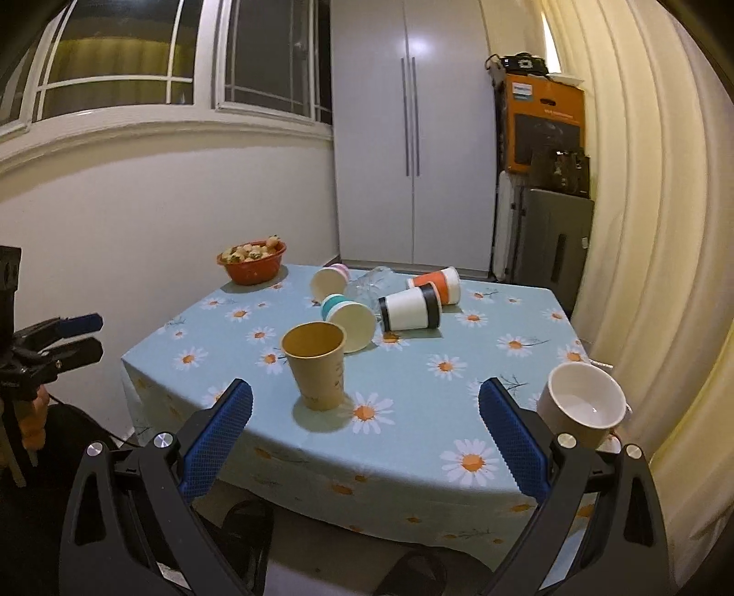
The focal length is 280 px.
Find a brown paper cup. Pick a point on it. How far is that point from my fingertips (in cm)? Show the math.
Where the fingertips would meet: at (365, 382), depth ≈ 12.9 cm
Brown paper cup: at (312, 346), depth ≈ 32.2 cm
Forward = object depth - fingertip depth = 32.2 - 12.9 = 19.3 cm
Right of the fingertips ≈ -6.1 cm
Down from the fingertips ≈ 1.2 cm
Distance = √(forward² + right² + down²) = √(19.3² + (-6.1)² + 1.2²) = 20.3 cm
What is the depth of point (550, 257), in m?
1.04
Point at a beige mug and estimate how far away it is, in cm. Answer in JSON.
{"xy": [582, 402], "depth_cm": 24.4}
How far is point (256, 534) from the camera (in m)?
0.43
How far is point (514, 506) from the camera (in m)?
0.20
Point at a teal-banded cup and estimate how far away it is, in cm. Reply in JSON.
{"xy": [358, 321], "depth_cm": 39.8}
